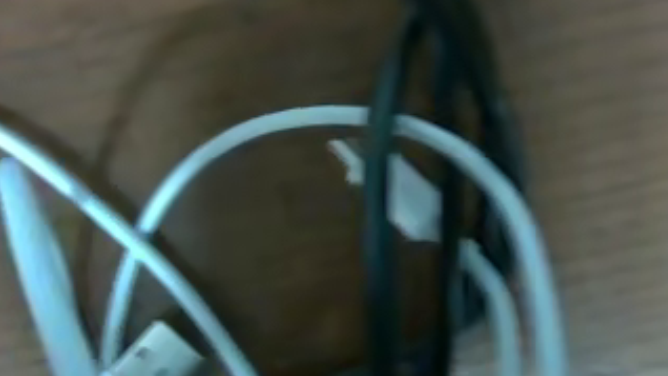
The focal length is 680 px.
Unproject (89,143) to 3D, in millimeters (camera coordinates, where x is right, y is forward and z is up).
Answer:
(-45, 132, 8)

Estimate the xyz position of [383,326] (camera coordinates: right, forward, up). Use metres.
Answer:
(0.009, 0.117, -0.024)

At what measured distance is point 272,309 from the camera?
130 mm

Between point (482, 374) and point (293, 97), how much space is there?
0.06 meters

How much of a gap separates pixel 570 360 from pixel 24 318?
4.06 inches

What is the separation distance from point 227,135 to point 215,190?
0.01 m

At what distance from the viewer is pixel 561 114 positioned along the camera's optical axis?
4.93 inches

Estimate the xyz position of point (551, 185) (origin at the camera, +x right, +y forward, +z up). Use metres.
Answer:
(0.041, 0.126, 0.000)

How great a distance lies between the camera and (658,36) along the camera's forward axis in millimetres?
124

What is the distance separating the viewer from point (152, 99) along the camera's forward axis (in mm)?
131

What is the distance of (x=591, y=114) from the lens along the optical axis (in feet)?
0.41

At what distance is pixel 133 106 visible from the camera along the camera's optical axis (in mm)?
131

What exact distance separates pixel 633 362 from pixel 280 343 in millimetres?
68

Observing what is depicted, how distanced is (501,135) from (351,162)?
28mm

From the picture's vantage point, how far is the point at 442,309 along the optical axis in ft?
0.41

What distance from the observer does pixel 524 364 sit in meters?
0.13

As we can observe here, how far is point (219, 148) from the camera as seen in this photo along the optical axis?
0.13 meters
